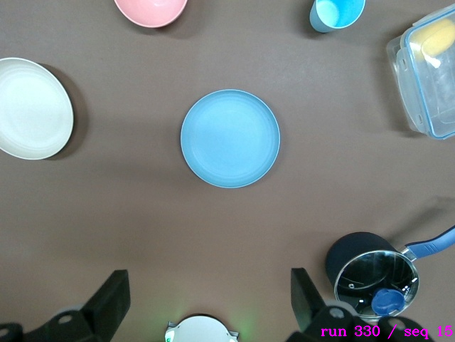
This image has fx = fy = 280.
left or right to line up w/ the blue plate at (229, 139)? Right.
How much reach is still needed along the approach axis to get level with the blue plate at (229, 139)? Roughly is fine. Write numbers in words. Forty-two centimetres.
